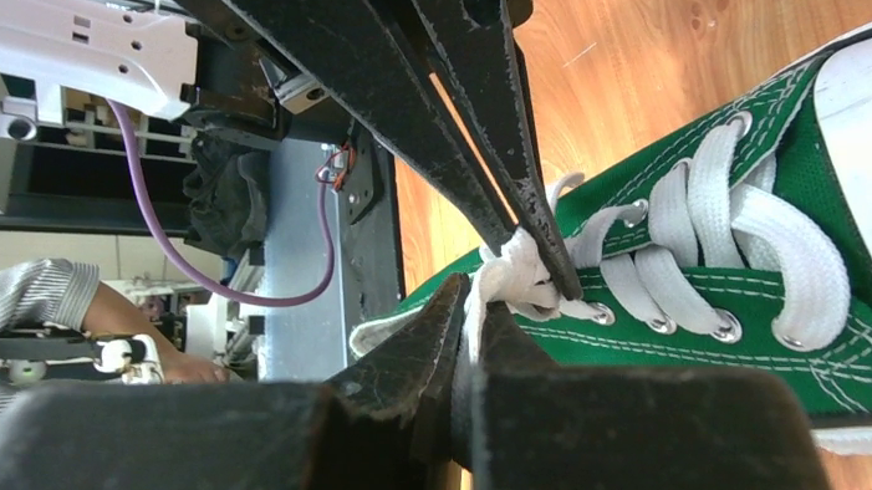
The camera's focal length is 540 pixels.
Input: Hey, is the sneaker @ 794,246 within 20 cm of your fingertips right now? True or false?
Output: true
